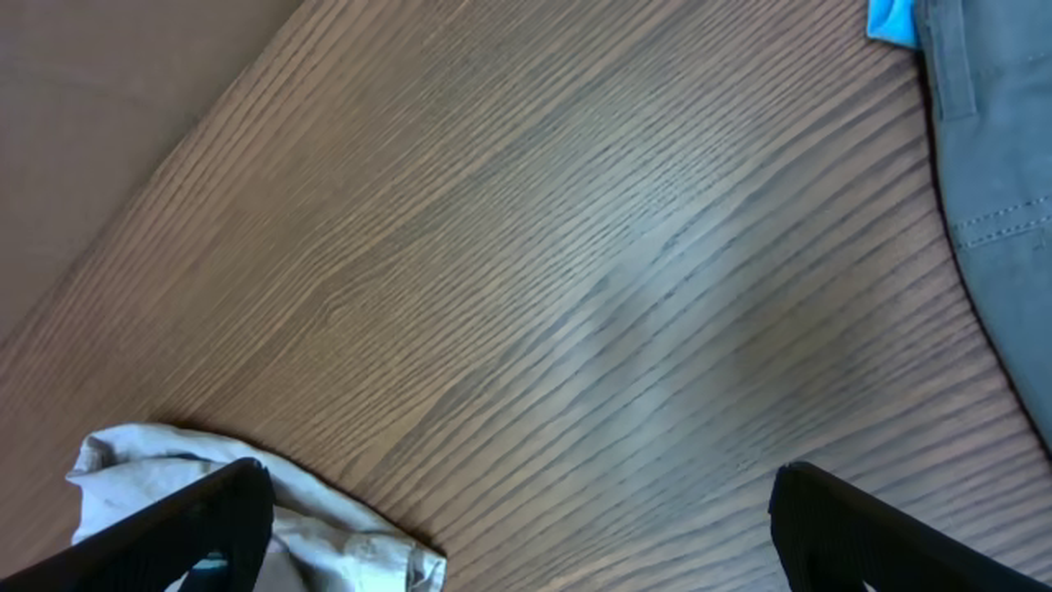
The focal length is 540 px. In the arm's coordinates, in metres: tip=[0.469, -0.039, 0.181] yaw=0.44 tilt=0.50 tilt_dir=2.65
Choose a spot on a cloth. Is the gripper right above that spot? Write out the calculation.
Cloth: at (143, 459)
Where the gripper would land: (637, 351)
Error right in the image ~ -0.337 m
Error up in the image ~ -0.090 m
Image right, in the arm's axes = (cos(yaw), sin(yaw)) = (cos(0.44), sin(0.44)) = (0.905, 0.426)
Image up, in the arm's axes = (-sin(yaw), cos(yaw)) = (-0.426, 0.905)
Move = error right * image right + error up * image up = -0.337 * (0.905, 0.426) + (-0.090) * (-0.426, 0.905) = (-0.267, -0.225) m
New position = tip + move = (0.469, -0.039) + (-0.267, -0.225) = (0.202, -0.264) m
Length of the move = sqrt((-0.267)**2 + (-0.225)**2) = 0.349 m
Lined up (within 0.02 m)? 0.349 >= 0.02, so no
